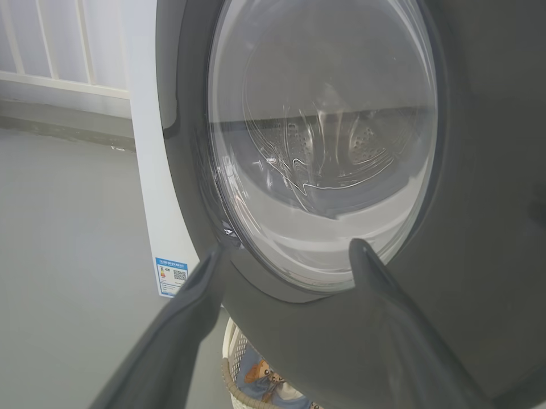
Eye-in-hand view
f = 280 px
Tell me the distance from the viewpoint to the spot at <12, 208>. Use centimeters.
The depth is 89.7 cm.
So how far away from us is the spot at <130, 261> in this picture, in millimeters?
About 764 mm.
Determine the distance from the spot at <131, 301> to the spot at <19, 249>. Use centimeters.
That's roughly 36.9 cm.
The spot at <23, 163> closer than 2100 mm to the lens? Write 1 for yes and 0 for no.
1
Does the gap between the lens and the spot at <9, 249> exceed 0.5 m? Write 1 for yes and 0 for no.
1
